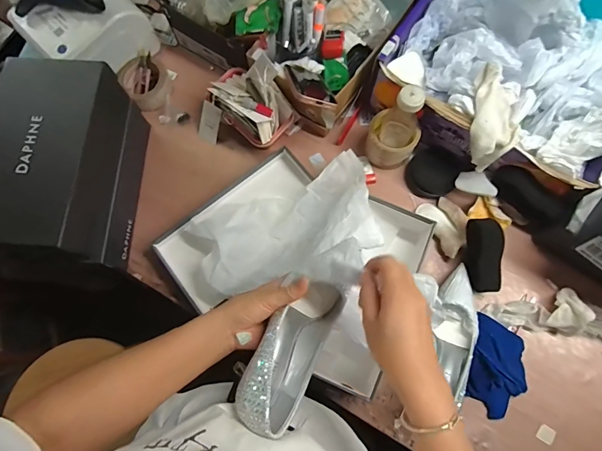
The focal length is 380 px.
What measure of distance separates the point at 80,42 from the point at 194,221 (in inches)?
15.35

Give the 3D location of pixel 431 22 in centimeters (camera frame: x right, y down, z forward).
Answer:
(23.7, -36.8, 66.5)

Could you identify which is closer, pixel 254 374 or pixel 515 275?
pixel 254 374

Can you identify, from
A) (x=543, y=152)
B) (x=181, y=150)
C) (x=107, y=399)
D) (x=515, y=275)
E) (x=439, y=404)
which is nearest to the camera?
(x=439, y=404)

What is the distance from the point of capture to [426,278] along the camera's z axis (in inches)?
21.48

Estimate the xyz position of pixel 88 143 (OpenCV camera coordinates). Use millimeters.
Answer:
(-318, -123, 559)

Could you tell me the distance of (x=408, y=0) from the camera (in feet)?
2.29

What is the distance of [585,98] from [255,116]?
1.787ft

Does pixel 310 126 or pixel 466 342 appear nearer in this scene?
pixel 466 342

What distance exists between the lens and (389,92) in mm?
648

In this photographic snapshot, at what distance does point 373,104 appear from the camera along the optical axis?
0.73 meters

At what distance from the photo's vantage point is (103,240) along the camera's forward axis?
60.6 cm

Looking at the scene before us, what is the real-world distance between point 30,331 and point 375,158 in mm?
1239

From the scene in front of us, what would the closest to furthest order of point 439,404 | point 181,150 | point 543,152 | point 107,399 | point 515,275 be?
point 439,404
point 107,399
point 543,152
point 515,275
point 181,150

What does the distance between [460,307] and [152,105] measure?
69.1 centimetres

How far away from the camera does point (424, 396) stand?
0.34m

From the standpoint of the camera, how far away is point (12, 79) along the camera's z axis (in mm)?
567

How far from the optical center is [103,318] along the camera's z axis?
1374 mm

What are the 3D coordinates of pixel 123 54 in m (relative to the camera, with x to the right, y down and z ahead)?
(-0.360, -0.346, 0.751)

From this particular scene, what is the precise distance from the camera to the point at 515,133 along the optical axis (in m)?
0.59

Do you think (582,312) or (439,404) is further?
(582,312)

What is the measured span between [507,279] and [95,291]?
4.204 feet

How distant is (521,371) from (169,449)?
0.57m
